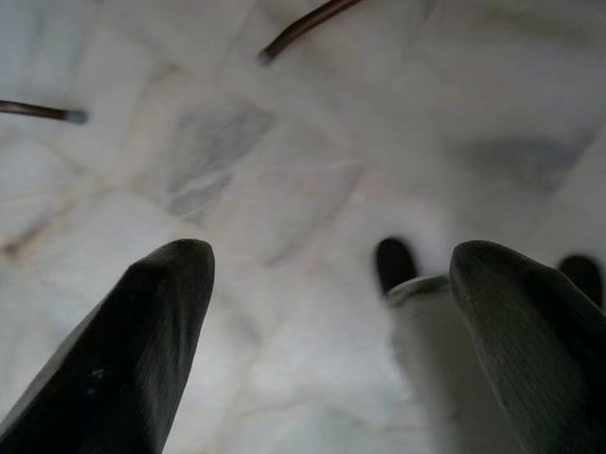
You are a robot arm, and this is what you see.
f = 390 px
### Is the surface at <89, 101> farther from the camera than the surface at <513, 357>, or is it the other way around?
surface at <89, 101>

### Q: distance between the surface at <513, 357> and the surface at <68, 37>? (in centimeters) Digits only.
104.3

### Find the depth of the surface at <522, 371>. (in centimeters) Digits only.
7.0

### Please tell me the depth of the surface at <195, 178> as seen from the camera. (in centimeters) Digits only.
70.6

